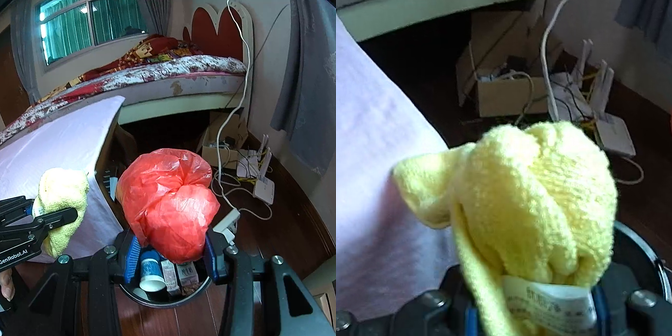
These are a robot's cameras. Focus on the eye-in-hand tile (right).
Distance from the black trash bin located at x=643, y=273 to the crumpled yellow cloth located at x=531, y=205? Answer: 0.353m
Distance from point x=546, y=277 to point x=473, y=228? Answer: 0.025m
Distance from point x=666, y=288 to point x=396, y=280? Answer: 0.294m
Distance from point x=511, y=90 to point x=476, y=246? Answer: 0.787m
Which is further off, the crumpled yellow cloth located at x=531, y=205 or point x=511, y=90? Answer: point x=511, y=90
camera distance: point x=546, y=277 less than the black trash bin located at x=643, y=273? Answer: yes
